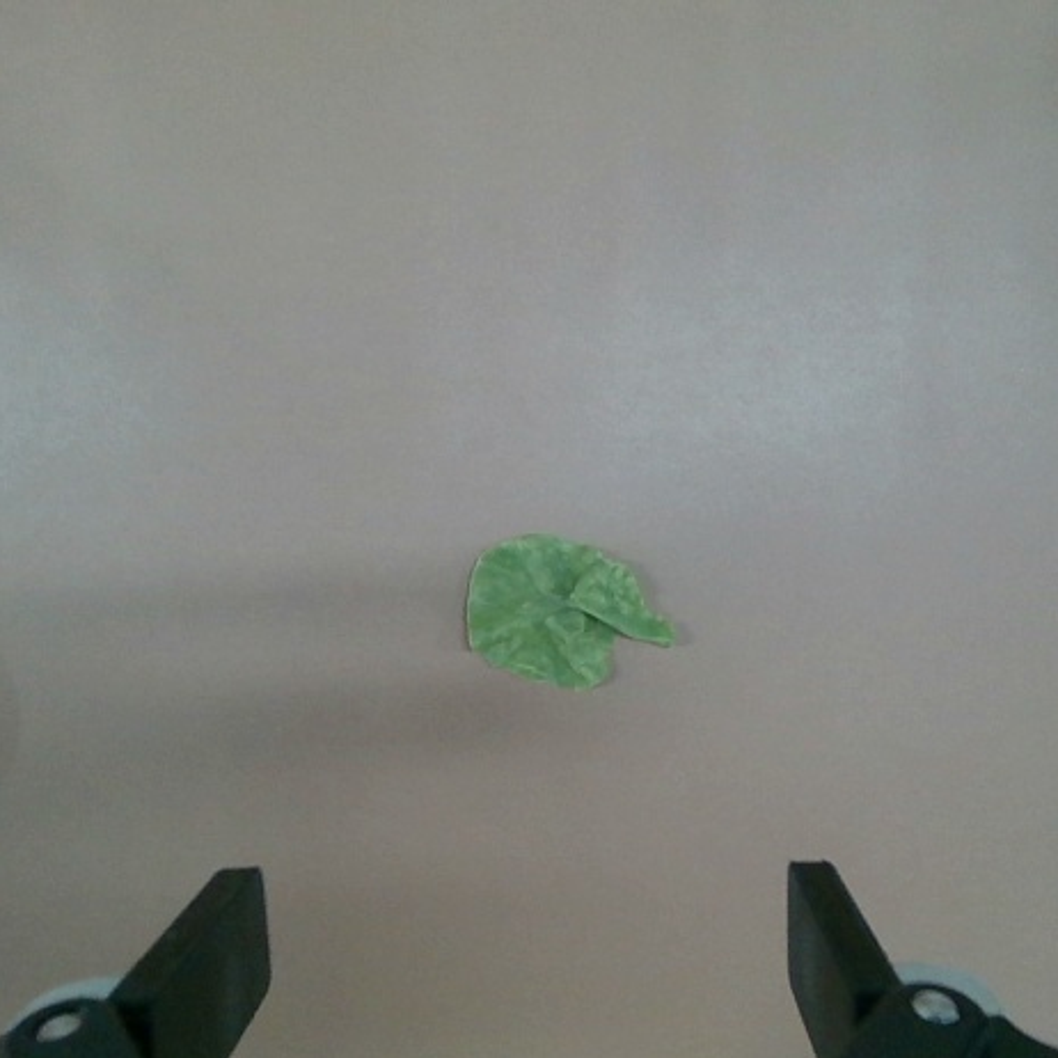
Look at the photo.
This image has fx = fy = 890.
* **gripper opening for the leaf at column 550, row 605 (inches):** 3.8
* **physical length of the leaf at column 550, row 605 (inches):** 5.7
